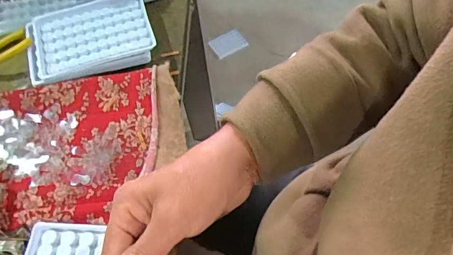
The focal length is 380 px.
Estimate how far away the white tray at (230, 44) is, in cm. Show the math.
Edges: (213, 52), (243, 36)
Real span: about 12.4 cm
Span in the image = sqrt((243 - 213)^2 + (52 - 36)^2) = 34 px
Distance from the camera = focal length * real span / span in the image = 380 * 12.4 / 34 = 138.6 cm
